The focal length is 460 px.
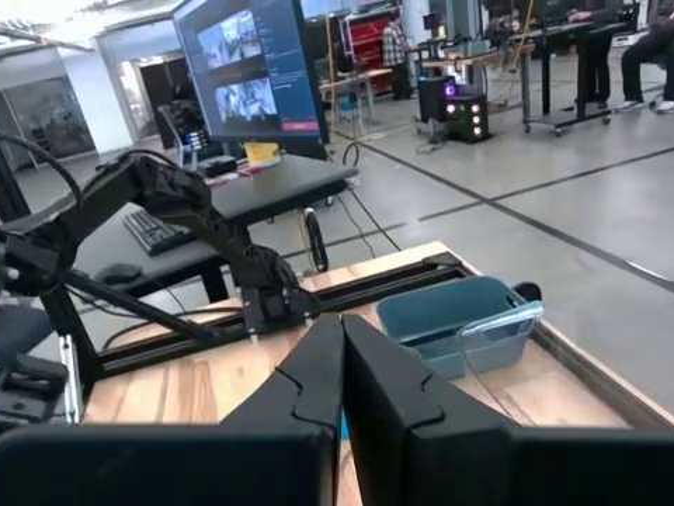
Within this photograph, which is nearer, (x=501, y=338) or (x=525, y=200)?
(x=501, y=338)

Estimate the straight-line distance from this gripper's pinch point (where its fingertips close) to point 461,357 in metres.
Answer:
0.576

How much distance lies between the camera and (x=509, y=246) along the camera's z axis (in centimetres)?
285.8

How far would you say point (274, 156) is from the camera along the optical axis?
1.546 metres

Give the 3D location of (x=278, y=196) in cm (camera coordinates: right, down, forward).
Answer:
(-15.6, -15.1, 121.0)

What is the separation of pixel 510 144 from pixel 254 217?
429.0cm

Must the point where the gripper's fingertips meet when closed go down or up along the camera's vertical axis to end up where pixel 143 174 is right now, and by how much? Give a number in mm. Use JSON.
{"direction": "up", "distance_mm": 111}

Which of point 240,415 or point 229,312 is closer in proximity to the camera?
point 240,415

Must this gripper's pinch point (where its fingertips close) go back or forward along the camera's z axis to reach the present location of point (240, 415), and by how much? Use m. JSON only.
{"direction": "back", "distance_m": 0.050}

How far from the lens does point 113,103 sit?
5.314 metres

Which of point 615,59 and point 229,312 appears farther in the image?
point 615,59

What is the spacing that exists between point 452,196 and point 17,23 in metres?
4.981

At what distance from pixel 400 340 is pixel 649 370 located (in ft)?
4.992

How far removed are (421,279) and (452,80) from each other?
195.17 inches

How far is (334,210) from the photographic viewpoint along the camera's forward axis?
4.016 m

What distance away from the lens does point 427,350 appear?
26.74 inches

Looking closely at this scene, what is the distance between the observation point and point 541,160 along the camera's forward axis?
415.1cm

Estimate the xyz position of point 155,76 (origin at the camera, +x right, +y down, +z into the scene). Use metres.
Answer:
(-2.128, -2.064, 5.173)

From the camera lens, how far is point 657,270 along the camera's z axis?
2.369 metres

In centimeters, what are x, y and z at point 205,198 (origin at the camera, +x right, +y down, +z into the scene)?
(-17.7, -7.3, 60.2)

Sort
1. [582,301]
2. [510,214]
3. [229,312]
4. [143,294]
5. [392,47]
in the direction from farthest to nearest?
[392,47]
[510,214]
[582,301]
[143,294]
[229,312]

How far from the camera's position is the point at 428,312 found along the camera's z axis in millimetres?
754

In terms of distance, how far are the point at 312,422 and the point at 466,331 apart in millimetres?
618

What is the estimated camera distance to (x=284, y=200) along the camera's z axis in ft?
3.980

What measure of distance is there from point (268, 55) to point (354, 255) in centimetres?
216.2

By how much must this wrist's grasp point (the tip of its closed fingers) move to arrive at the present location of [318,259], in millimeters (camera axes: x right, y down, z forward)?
(-76, 5, 1630)

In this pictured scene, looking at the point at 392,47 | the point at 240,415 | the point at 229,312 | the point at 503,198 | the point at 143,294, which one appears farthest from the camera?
the point at 392,47
